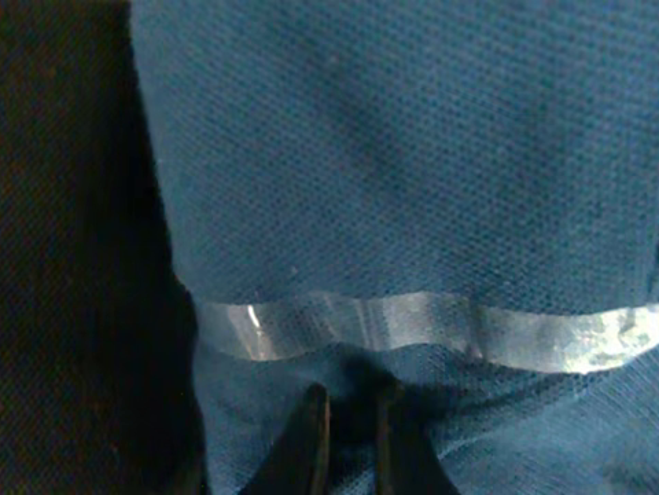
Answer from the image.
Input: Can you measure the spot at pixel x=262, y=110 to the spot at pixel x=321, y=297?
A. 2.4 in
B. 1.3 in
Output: B
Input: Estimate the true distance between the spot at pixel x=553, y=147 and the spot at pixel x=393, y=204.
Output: 0.9 in
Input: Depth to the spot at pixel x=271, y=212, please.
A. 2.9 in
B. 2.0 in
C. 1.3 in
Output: A
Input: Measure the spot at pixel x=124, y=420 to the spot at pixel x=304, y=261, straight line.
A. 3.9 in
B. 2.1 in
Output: B
